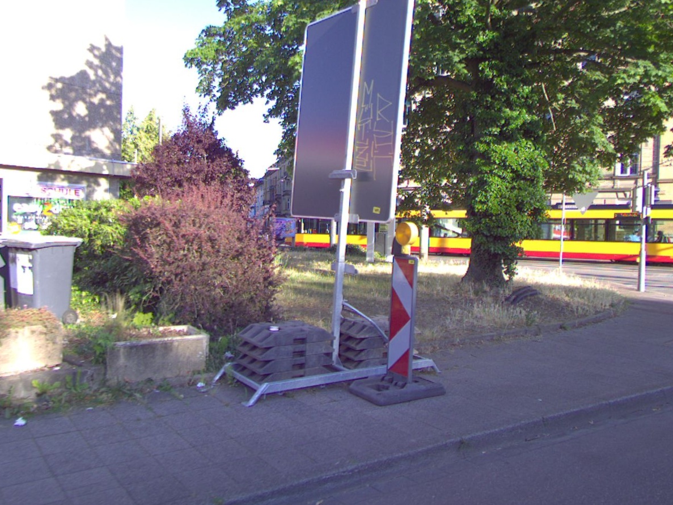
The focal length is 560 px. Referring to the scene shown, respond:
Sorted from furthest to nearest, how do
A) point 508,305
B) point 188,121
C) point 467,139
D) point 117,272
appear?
point 188,121 → point 467,139 → point 508,305 → point 117,272

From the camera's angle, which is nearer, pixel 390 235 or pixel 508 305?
pixel 508 305

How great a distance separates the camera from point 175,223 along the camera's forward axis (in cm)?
629

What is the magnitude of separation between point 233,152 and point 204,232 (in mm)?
7857

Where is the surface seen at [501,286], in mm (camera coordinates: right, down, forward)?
(2943, 595, 10774)

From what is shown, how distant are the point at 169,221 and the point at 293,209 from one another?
1376mm

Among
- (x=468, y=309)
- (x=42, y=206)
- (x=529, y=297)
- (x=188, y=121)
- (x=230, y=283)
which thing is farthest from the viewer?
(x=42, y=206)

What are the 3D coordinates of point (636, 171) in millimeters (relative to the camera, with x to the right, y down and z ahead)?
(19657, -5212, 40533)

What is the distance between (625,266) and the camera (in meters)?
28.5

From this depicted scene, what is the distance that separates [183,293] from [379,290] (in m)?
5.12

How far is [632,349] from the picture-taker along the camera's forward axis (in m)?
7.67

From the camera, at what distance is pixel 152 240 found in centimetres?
613

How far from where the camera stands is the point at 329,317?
753 cm

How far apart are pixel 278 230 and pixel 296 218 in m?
0.29

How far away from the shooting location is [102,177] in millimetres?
25068

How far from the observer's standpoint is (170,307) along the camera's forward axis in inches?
239

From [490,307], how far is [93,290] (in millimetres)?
5965

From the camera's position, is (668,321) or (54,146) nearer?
(668,321)

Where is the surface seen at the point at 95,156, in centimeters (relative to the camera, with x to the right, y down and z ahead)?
(-1094, -419, 2426)

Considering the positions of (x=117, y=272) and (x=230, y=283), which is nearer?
(x=230, y=283)

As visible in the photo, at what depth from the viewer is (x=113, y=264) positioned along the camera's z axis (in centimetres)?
788

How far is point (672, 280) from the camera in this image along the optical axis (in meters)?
21.4

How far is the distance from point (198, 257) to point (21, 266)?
223cm
